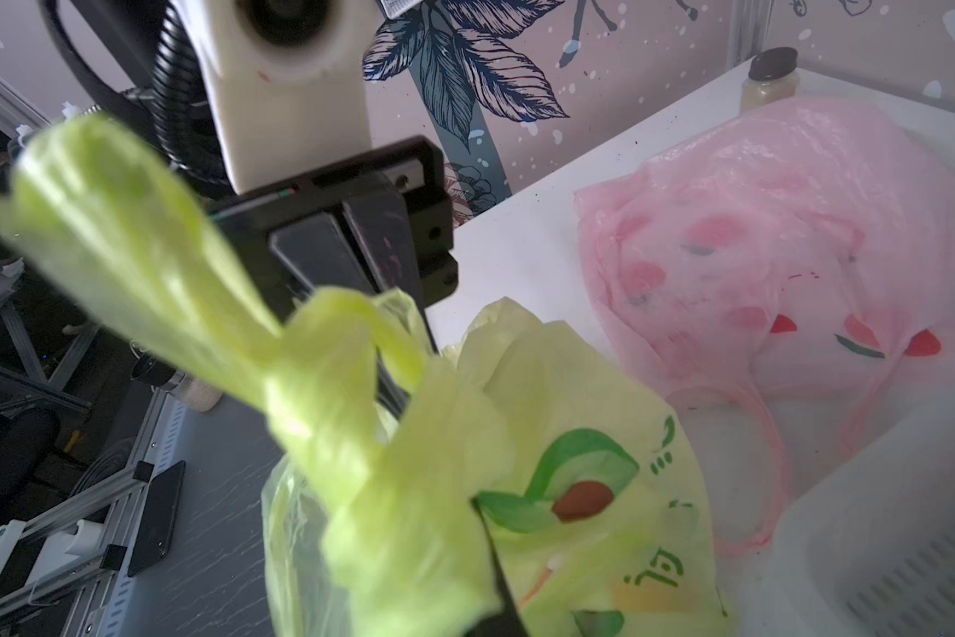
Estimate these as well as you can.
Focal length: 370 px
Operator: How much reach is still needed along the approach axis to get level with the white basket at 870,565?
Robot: ~0.093 metres
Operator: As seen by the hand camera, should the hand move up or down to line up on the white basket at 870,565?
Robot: down
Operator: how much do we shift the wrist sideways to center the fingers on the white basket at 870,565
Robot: right: 0.291 metres
